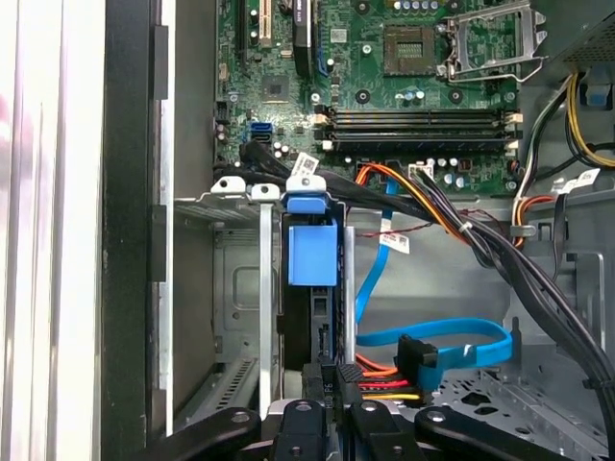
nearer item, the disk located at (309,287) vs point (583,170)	The disk located at (309,287).
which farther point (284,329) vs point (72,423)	Point (72,423).
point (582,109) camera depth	31.4 centimeters.
